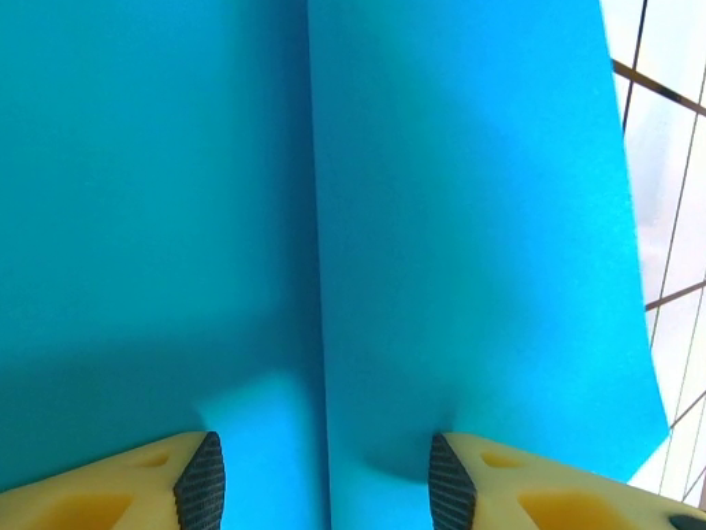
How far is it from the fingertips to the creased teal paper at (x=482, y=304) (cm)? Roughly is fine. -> 4cm.
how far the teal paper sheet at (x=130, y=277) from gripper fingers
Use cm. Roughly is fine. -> About 5cm from the teal paper sheet at (x=130, y=277).
